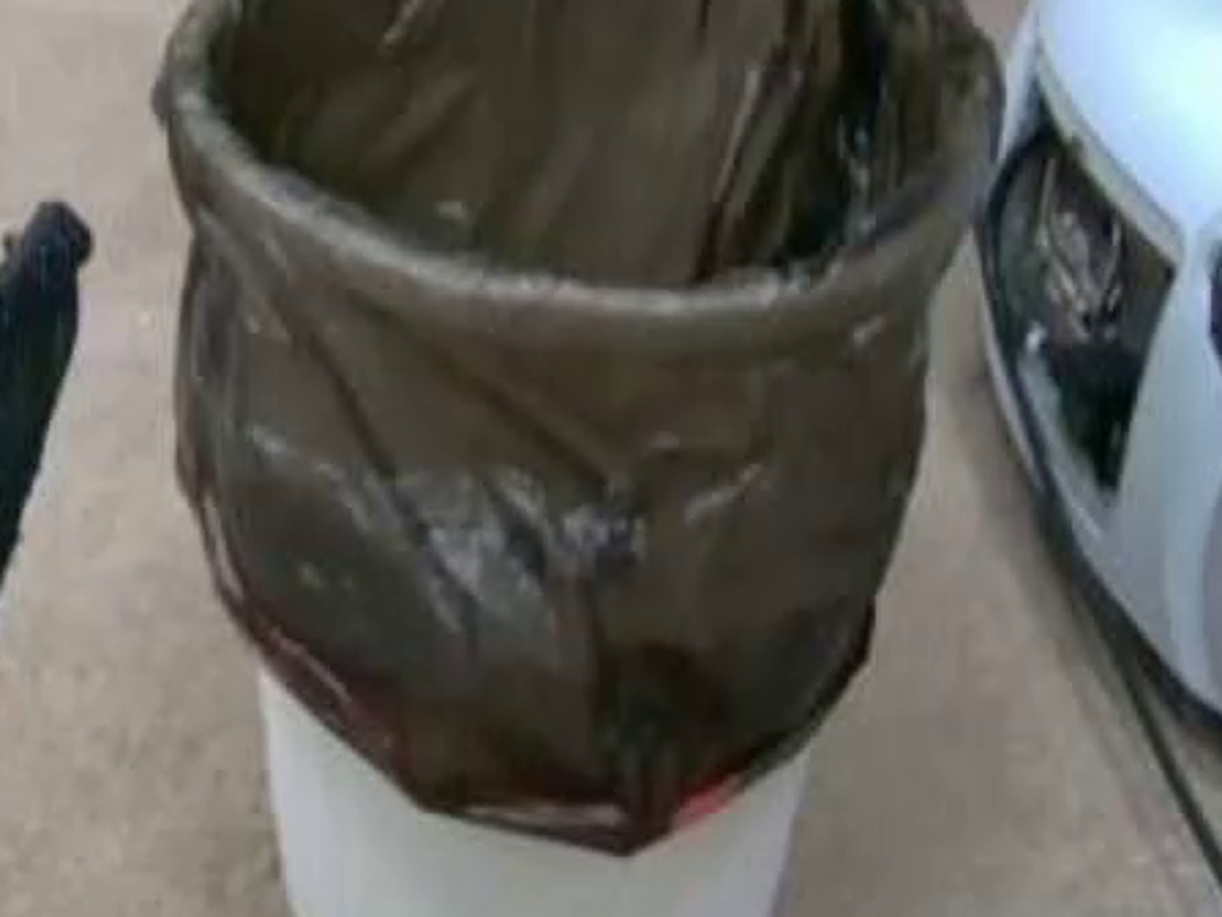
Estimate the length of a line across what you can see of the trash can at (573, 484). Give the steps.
Real size ~ 21.5 cm
Endpoints: (194, 505), (913, 466)
Size in the image = sqrt((913 - 194)**2 + (505 - 466)**2) = 720 px
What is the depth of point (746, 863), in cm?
43.4
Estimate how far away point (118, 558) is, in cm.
63.4
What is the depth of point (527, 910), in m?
0.41
